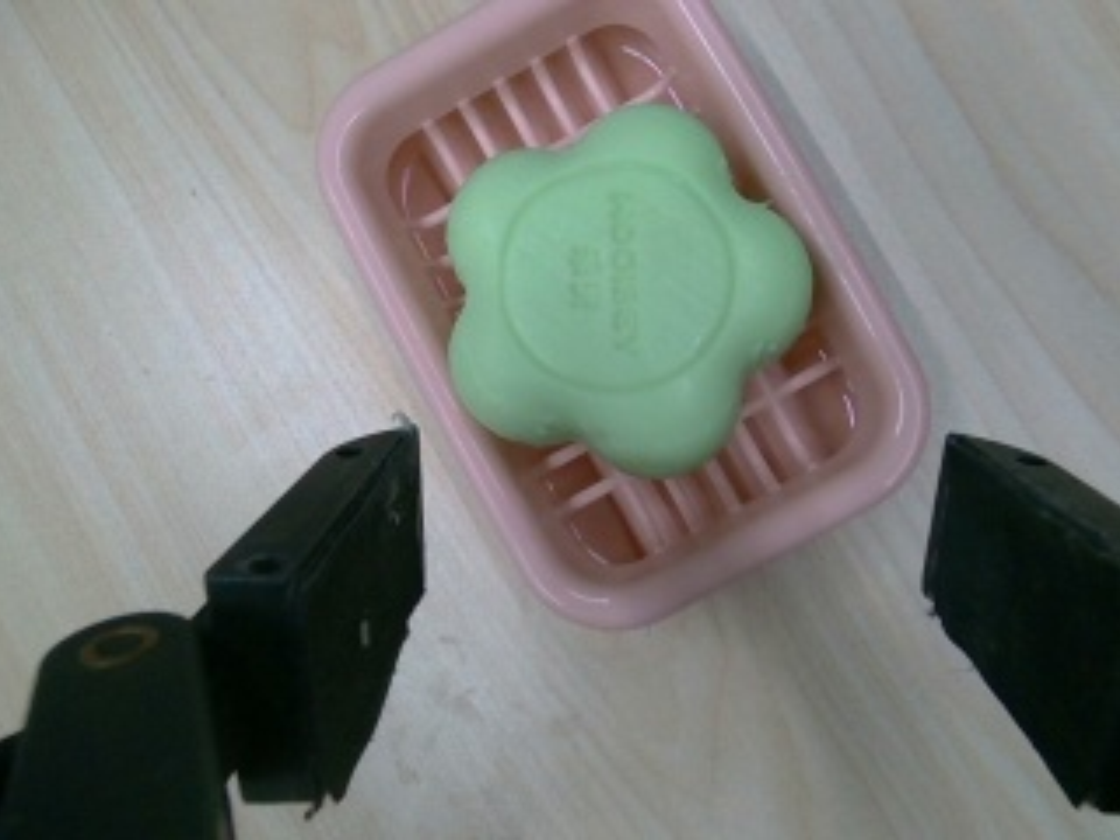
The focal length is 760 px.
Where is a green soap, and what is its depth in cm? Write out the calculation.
Pixel: (624, 285)
Endpoints: (509, 439), (713, 138)
Apparent size = √((713 - 509)² + (439 - 138)²) = 364 px
Physical size ≈ 6.3 cm
Distance = focal length × physical size / apparent size = 760 × 6.3 / 364 = 13.2 cm
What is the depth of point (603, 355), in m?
0.125
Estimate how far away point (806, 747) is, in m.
0.171
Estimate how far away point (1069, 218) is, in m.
0.169
